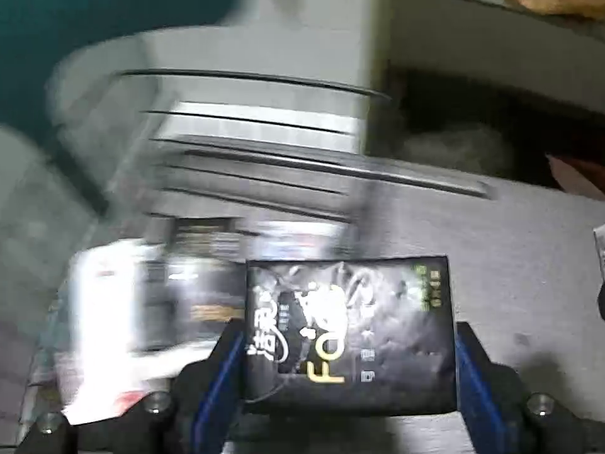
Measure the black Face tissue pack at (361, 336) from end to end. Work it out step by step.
Actual size: about 6.0 cm
Opposite edges: (247, 340), (454, 334)
Size in the image = sqrt((454 - 247)^2 + (340 - 334)^2) = 207 px
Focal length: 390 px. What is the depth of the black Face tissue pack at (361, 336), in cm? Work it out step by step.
Depth = focal length * actual size / size in the image = 390 * 6.0 / 207 = 11.3 cm
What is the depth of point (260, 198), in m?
0.32
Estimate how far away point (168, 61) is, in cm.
87.0
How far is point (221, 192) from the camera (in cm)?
31.9
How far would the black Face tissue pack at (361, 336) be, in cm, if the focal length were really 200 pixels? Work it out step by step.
Depth = focal length * actual size / size in the image = 200 * 6.0 / 207 = 5.8 cm
